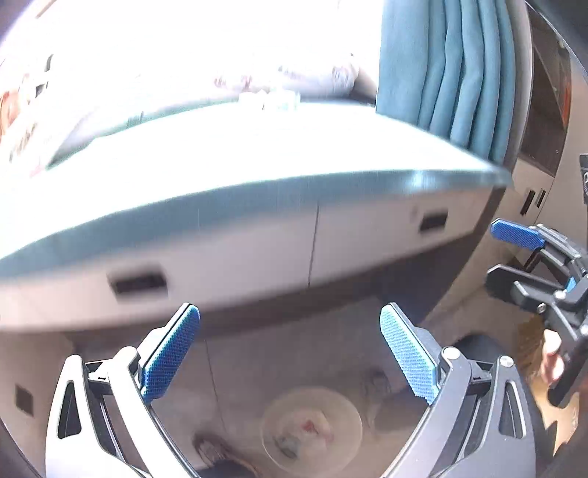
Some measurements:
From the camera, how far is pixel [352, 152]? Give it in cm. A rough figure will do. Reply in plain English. From the lens, pixel [352, 152] is about 21 centimetres away.
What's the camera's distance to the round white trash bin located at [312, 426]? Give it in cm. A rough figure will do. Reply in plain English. Seen from the camera, the round white trash bin located at [312, 426] lies at a depth of 56 centimetres.
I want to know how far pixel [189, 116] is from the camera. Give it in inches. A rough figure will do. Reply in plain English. Seen from the camera, pixel [189, 116] lies at a depth of 17 inches.
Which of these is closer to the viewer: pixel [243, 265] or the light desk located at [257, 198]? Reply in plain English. Comparing pixel [243, 265] and the light desk located at [257, 198], the smaller distance from the camera belongs to the light desk located at [257, 198].
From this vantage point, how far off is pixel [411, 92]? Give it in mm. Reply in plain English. Looking through the camera, pixel [411, 92] is about 395 millimetres away.
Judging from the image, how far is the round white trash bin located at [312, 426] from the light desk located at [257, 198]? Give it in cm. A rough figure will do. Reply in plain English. The Euclidean distance from the round white trash bin located at [312, 426] to the light desk located at [257, 198] measures 74 centimetres.
